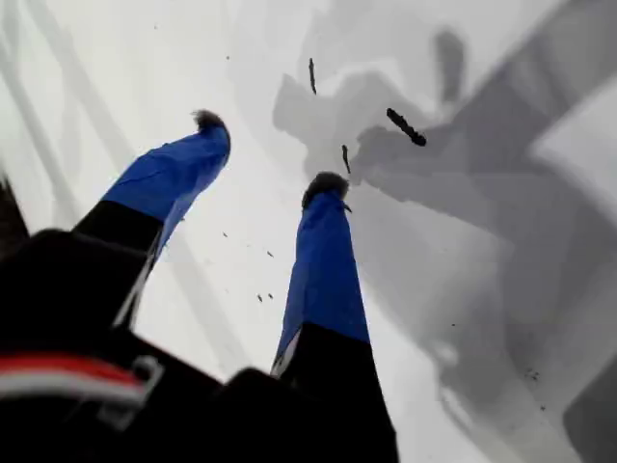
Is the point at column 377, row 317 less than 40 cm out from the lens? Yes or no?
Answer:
Yes
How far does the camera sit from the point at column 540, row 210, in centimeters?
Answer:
I'd estimate 13.2 cm.
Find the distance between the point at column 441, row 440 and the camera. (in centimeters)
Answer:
It's 18.5 cm away.
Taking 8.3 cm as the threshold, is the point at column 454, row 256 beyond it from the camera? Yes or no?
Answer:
Yes
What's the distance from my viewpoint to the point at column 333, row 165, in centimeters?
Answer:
It's roughly 18.0 cm from the lens.
